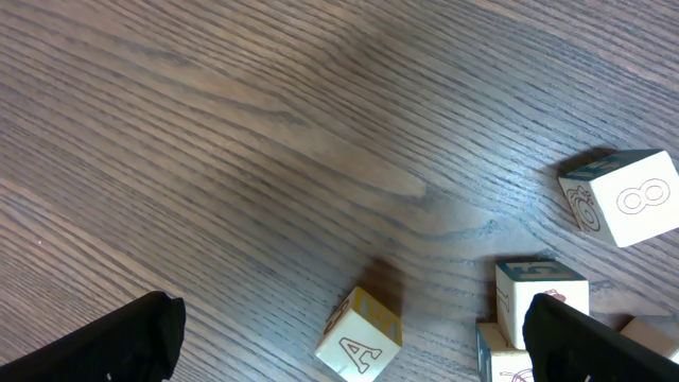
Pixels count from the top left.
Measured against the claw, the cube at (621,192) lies right.
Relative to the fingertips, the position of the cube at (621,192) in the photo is higher.
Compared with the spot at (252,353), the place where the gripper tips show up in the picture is higher.
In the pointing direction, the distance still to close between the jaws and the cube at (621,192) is 5.3 cm.
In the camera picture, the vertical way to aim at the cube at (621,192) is up.
